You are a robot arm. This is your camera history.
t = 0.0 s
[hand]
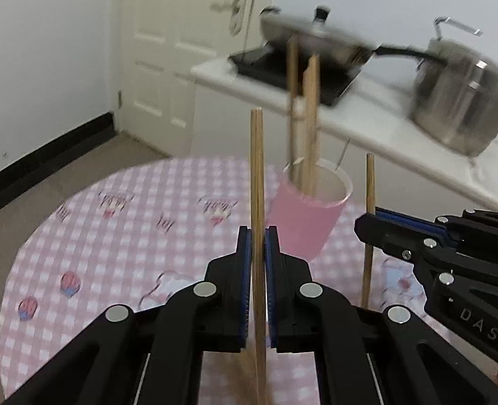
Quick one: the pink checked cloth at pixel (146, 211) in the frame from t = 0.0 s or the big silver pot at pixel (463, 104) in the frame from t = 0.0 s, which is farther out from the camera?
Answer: big silver pot
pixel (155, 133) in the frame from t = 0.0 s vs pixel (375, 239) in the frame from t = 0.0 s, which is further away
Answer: pixel (155, 133) in the frame from t = 0.0 s
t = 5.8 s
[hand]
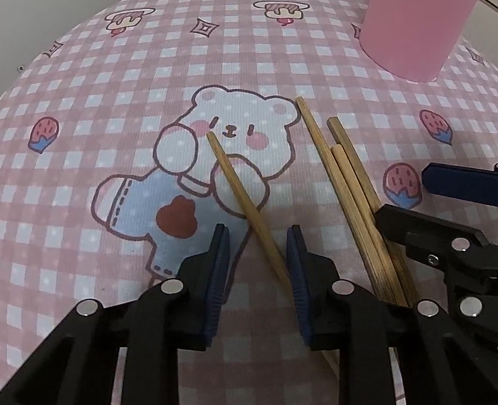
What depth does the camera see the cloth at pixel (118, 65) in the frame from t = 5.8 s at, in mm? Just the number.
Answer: 179
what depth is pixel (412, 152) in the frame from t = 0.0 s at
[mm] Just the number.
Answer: 492
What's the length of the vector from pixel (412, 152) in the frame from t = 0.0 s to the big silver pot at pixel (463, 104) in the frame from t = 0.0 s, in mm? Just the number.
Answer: 182
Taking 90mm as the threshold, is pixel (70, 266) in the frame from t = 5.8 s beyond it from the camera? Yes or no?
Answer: Yes.
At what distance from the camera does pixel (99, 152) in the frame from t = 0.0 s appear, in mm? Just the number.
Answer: 1510
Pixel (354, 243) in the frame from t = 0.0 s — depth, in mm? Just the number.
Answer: 388
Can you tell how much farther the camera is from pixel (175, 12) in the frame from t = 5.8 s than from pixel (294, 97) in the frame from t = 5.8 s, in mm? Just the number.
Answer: 45
